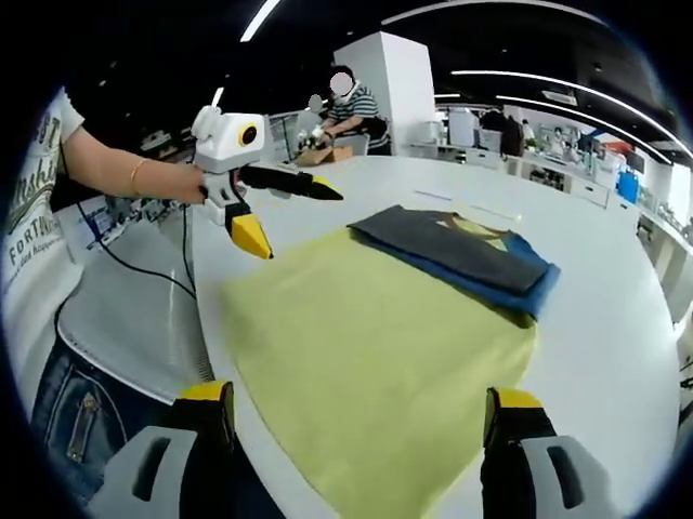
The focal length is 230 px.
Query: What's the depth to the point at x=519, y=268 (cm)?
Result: 25.4cm
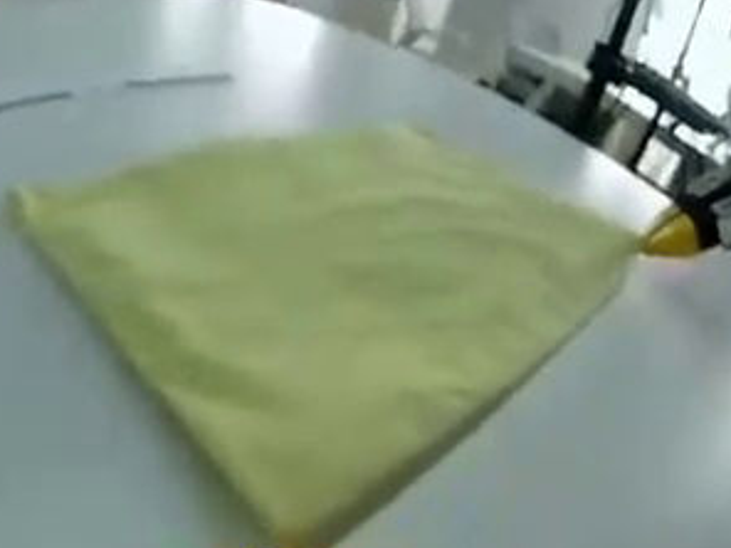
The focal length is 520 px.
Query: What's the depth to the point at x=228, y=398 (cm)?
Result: 16.0cm
